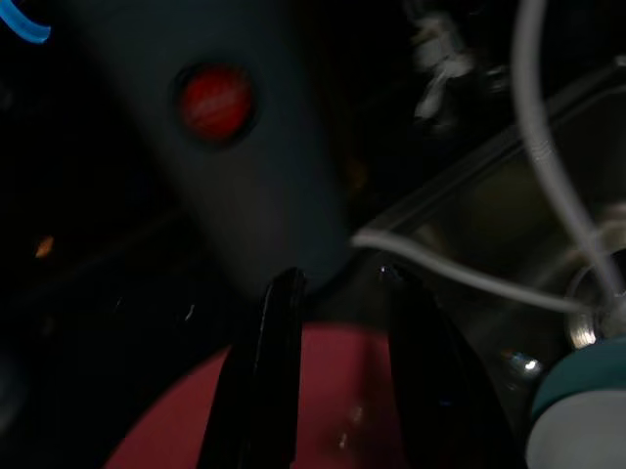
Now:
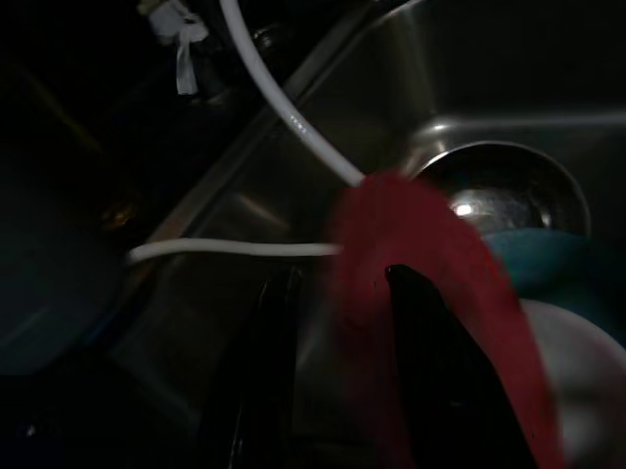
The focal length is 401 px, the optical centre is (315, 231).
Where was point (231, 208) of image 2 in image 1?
[434, 227]
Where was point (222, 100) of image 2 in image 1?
[448, 128]
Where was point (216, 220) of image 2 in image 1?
[420, 233]
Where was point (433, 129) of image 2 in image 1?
out of view
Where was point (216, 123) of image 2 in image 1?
[438, 148]
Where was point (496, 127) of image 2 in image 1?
out of view
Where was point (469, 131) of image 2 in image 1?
out of view
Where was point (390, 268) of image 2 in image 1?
on the gripper
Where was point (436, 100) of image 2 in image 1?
out of view
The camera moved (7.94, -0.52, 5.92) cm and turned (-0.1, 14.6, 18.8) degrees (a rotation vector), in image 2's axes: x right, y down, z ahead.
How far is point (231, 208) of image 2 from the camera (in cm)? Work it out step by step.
Same point in image 1: (434, 227)
Lens distortion: small
Corrected for the turn = (434, 227) rotated by (0.1, -14.6, -18.8) degrees = (323, 206)
Shift in x = 323 − 231 = 92 px
Pixels from centre = 323 − 315 = 8 px
Depth = (focal length × move right − pixels from centre × move ahead) ÷ shift = (401 × 7.94 − 8 × 5.92) ÷ 92 = (3183.94 − 47.36) ÷ 92 = 3136.58 ÷ 92 = 34.1 cm
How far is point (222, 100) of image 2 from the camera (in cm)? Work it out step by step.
Same point in image 1: (448, 128)
Lens distortion: small
Corrected for the turn = (448, 128) rotated by (0.1, -14.6, -18.8) degrees = (305, 112)
Shift in x = 305 − 222 = 83 px
Pixels from centre = 305 − 315 = -10 px
Depth = (focal length × move right − pixels from centre × move ahead) ÷ shift = (401 × 7.94 − (-10) × 5.92) ÷ 83 = (3183.94 − (-59.2)) ÷ 83 = 3243.14 ÷ 83 = 39.1 cm
